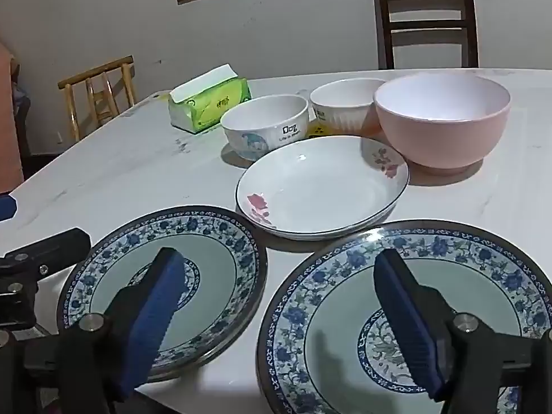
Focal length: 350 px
Compute the real length of the green tissue pack at (197, 105). Answer in meters.
=> 0.159
Need the farther of the green tissue pack at (197, 105) and the blue-patterned plate at (334, 378) from the camera.
=> green tissue pack
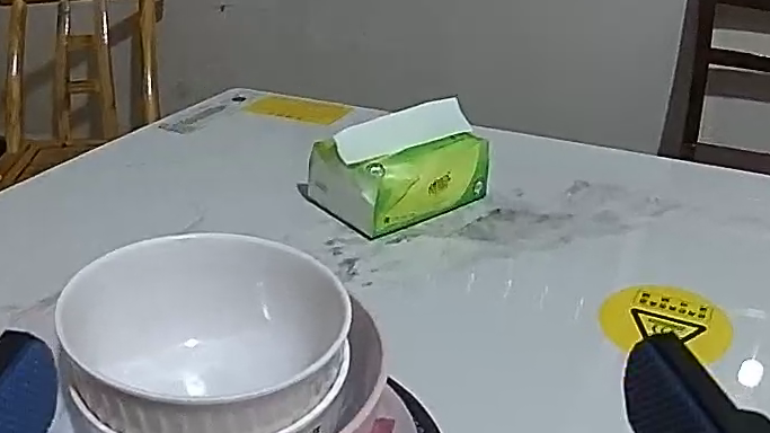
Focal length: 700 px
Need the farther of the yellow sticker at (634, 312) and the green tissue pack at (396, 169) from the camera.
=> green tissue pack
